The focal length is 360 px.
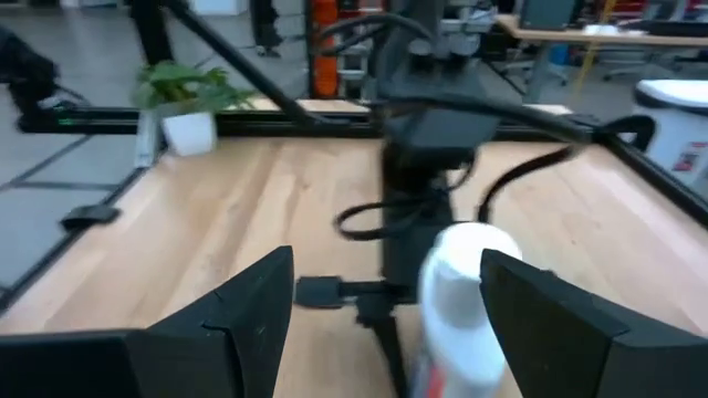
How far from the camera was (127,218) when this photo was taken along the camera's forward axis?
432 millimetres

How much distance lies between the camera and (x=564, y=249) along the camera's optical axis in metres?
0.392

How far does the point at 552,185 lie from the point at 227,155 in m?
0.486

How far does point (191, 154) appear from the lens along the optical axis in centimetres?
56.1

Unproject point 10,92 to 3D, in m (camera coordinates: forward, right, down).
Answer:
(0.587, -0.569, -0.184)

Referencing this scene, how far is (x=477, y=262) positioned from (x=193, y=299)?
0.299m

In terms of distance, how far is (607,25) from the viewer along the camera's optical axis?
203.6 centimetres

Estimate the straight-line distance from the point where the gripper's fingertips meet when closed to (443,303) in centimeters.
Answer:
2.7

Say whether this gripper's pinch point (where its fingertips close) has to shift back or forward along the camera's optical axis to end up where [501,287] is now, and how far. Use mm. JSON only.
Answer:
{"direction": "back", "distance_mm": 18}

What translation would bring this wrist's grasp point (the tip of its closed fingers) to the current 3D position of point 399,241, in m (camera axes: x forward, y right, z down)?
(0.133, 0.020, 0.007)

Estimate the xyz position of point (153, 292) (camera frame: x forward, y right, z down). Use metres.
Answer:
(0.338, -0.192, 0.084)

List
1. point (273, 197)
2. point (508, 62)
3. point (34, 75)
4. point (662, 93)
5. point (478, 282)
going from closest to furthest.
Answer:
point (478, 282) → point (273, 197) → point (34, 75) → point (662, 93) → point (508, 62)

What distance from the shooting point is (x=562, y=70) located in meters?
3.777

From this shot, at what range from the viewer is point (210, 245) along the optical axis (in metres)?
0.392

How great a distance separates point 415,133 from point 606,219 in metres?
0.365

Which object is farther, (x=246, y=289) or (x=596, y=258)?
(x=596, y=258)

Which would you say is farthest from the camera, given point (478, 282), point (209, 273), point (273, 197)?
point (273, 197)

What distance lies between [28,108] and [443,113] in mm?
733

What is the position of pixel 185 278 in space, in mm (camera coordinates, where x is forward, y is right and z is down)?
(354, -169, 74)

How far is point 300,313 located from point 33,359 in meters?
0.297

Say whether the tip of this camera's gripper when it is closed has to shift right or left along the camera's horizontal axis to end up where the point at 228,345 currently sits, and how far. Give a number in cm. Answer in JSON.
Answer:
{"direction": "left", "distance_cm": 3.2}

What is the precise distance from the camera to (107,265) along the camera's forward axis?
0.366 meters

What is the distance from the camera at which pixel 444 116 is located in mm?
208

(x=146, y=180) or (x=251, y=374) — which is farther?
(x=146, y=180)

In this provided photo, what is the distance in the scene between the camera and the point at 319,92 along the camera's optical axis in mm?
2665

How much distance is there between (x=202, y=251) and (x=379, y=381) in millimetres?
232

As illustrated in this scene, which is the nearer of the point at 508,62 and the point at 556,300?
the point at 556,300
